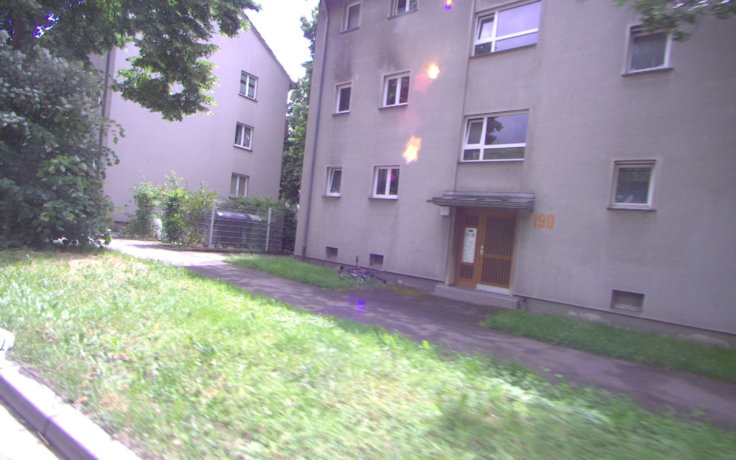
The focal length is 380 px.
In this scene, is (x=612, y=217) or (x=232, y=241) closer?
(x=612, y=217)

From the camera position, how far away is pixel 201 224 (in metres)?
13.3

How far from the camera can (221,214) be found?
1364 centimetres

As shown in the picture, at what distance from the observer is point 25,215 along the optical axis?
783cm

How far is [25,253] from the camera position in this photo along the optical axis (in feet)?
25.7

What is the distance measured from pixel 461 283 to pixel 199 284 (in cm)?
685

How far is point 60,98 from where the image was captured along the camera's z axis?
26.7 feet

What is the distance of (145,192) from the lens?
14663mm

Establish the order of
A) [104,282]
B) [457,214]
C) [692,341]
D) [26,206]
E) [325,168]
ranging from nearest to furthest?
[104,282] < [692,341] < [26,206] < [457,214] < [325,168]

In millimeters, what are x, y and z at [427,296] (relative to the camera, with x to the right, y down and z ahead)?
(1477, 1386, 9633)

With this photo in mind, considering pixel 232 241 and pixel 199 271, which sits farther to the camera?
pixel 232 241

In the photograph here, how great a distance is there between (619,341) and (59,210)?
11.0 metres

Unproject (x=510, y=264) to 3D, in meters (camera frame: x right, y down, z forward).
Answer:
(3.65, 0.60, 9.84)

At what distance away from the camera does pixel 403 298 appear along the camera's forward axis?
903cm

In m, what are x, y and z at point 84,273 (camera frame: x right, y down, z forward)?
(-4.88, 0.54, 6.47)

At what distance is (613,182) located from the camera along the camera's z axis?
26.7 feet

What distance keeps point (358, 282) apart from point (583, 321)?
5.31m

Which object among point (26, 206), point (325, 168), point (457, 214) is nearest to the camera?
point (26, 206)

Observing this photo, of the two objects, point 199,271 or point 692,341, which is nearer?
point 692,341

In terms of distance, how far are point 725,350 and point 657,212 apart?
8.68 ft

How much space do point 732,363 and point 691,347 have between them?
0.86 m

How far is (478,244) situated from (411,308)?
3.42m

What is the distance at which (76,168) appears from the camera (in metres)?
8.71
